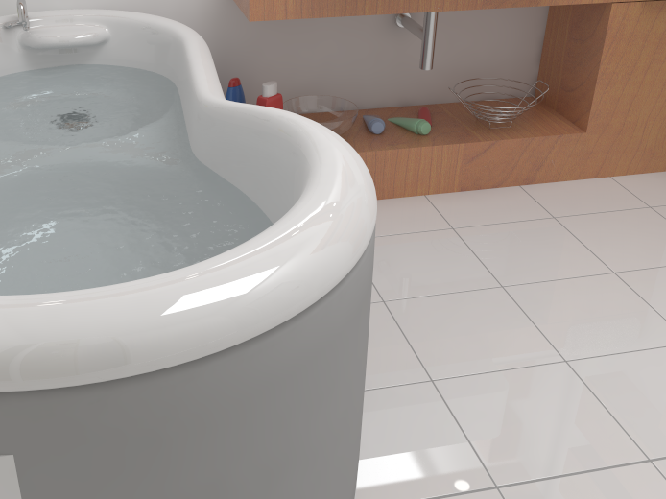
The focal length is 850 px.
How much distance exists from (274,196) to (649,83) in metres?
1.68

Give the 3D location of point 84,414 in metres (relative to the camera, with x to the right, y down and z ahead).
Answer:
(-0.29, 0.19, 0.98)

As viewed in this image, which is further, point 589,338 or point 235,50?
point 235,50

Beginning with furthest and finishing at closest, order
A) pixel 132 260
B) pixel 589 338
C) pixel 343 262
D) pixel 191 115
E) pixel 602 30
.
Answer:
pixel 602 30
pixel 589 338
pixel 191 115
pixel 132 260
pixel 343 262

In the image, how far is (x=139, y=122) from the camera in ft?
6.80

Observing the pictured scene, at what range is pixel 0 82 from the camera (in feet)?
7.56

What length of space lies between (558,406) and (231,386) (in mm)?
1031

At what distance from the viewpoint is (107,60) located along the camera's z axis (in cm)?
246

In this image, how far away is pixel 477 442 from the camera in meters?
1.76

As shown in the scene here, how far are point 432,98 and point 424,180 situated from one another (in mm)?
413

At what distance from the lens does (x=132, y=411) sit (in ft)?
3.29

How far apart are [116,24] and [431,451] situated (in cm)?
151

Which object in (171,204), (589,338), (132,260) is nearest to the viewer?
(132,260)

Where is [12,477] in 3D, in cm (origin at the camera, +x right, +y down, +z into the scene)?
(-39, 28, 101)

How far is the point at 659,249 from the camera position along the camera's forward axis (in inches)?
98.6

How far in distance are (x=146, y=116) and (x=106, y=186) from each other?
413mm

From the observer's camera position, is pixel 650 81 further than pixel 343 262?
Yes

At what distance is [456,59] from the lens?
2.96 m

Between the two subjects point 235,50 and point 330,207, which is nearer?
point 330,207

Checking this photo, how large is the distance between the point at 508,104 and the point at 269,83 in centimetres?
94

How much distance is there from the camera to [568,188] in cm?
284

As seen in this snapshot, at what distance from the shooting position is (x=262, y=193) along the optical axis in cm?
167

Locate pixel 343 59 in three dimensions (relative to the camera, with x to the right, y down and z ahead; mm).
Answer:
(32, -632, 2838)
